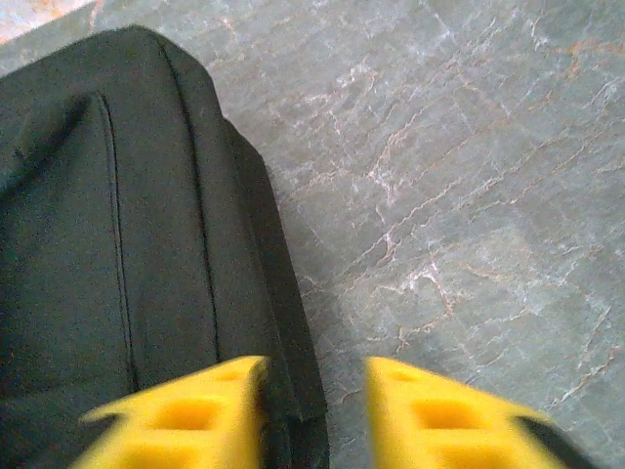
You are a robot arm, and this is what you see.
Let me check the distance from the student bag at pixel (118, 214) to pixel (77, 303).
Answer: 3.7 centimetres
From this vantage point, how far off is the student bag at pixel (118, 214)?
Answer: 15.1 centimetres
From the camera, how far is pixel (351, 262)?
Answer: 23.5 centimetres
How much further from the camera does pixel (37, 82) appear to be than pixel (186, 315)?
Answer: 5.0 centimetres
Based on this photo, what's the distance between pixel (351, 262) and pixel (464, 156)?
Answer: 9.7 centimetres
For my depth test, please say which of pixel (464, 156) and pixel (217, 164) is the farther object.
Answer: pixel (464, 156)
